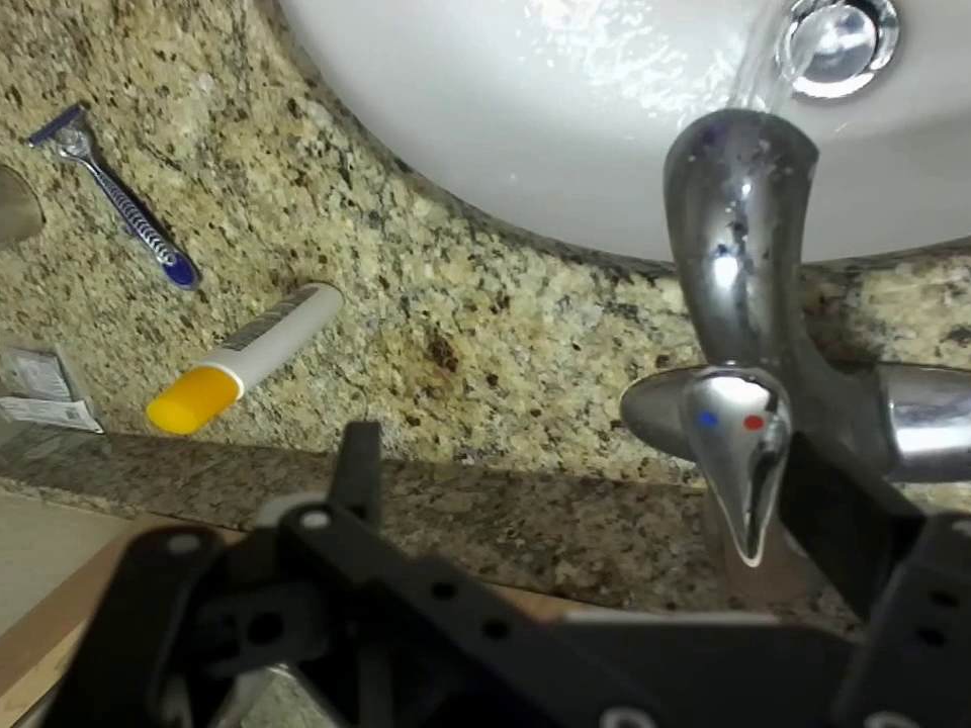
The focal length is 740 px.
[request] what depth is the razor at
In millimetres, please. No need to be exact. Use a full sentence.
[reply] The distance from the camera to the razor comes out to 452 millimetres.
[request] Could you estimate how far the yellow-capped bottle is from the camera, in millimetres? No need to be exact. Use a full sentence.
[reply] The yellow-capped bottle has a depth from the camera of 356 millimetres.
